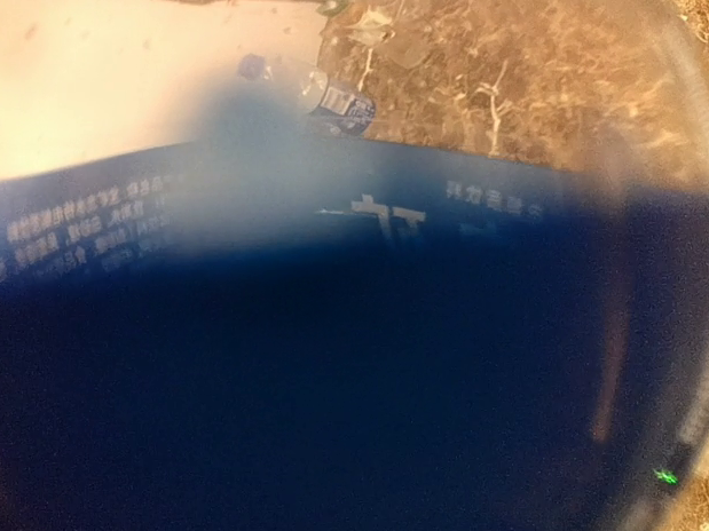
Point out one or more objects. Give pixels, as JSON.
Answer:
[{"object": "label", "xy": [327, 369]}]

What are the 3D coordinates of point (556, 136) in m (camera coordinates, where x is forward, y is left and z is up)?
(0.345, -0.203, 0.129)

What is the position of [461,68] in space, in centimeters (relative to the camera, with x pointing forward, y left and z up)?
(44.4, -13.7, 25.0)

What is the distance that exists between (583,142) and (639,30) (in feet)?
0.474

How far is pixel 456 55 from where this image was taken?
45.0 cm

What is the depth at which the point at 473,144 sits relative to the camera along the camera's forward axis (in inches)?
16.49

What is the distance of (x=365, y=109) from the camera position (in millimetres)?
451

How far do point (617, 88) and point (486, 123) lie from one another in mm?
157

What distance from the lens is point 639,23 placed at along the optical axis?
0.272 meters

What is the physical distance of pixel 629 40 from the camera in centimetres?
28.3

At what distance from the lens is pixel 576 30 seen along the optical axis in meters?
0.328

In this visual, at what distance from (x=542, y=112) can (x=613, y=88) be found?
82mm

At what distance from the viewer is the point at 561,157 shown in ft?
1.111

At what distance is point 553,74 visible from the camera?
349mm
